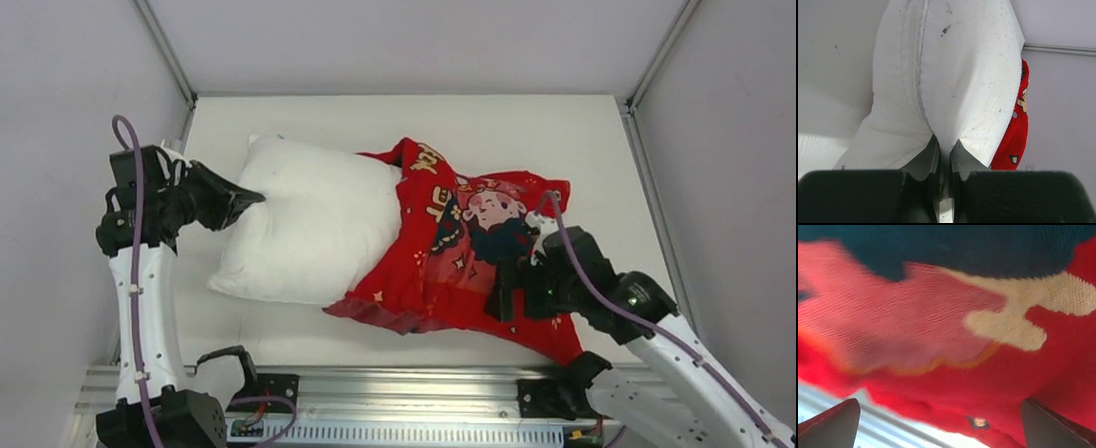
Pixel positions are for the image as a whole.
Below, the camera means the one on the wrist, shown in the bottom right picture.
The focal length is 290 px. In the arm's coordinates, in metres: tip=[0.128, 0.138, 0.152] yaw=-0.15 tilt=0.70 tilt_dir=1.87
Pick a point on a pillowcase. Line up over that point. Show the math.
Pillowcase: at (947, 339)
Going straight down, the gripper lands at: (989, 355)
Error right in the image ≈ 0.011 m, ignoring height (the point only appears left of the landing spot because of the viewpoint)
Error up in the image ≈ 0.038 m
Image right, in the arm's axes = (cos(yaw), sin(yaw)) = (cos(-0.15), sin(-0.15)) = (0.989, -0.149)
Image up, in the arm's axes = (-sin(yaw), cos(yaw)) = (0.149, 0.989)
Move = error right · image right + error up · image up = 0.011 · (0.989, -0.149) + 0.038 · (0.149, 0.989) = (0.017, 0.036) m
Goal = tip + move = (0.128, 0.138) + (0.017, 0.036) = (0.145, 0.174) m
Distance to move = √(0.017² + 0.036²) = 0.040 m
Lined up already (within 0.02 m)? 0.040 ≥ 0.02, so no
